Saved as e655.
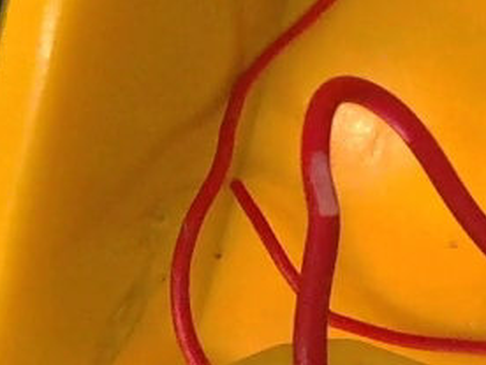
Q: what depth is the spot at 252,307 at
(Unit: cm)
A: about 16.0 centimetres
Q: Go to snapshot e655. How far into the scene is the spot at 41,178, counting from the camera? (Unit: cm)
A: about 8.7 centimetres
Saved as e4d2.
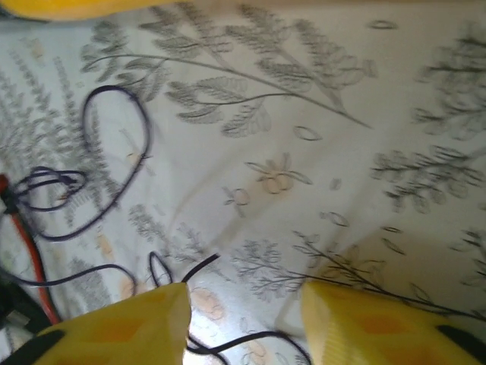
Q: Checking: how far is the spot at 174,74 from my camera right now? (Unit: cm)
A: about 9.2 centimetres
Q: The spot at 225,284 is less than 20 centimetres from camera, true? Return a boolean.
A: true
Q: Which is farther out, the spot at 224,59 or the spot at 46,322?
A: the spot at 46,322
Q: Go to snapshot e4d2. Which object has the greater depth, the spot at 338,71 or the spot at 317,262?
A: the spot at 317,262
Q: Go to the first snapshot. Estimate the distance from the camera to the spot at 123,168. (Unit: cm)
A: about 10.5 centimetres
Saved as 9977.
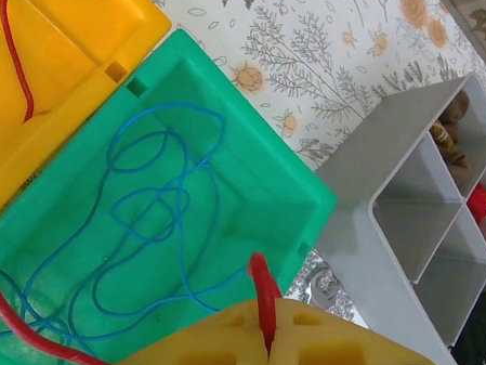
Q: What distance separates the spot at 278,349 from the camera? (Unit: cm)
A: about 7.0 centimetres
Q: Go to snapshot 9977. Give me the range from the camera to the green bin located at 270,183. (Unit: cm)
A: about 23.4 centimetres
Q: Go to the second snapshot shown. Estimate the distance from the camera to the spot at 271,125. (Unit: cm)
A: about 7.9 centimetres
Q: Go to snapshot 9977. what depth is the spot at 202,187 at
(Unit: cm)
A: about 26.8 centimetres
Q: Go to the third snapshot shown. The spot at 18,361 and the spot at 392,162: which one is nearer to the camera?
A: the spot at 18,361
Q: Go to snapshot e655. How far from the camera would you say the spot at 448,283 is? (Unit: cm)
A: about 14.5 centimetres
